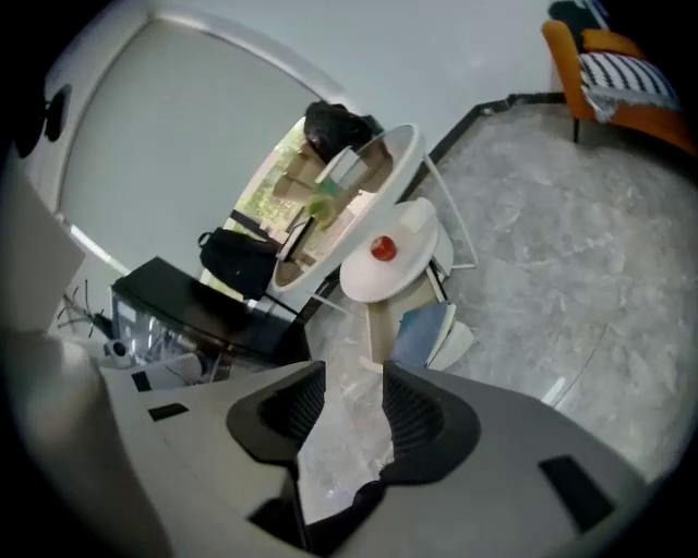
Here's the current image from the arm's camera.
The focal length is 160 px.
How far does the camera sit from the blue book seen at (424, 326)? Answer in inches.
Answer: Maybe 13.9 in.
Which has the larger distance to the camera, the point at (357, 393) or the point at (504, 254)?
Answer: Farther: the point at (357, 393)
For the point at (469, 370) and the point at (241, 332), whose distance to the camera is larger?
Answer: The point at (241, 332) sits farther back.
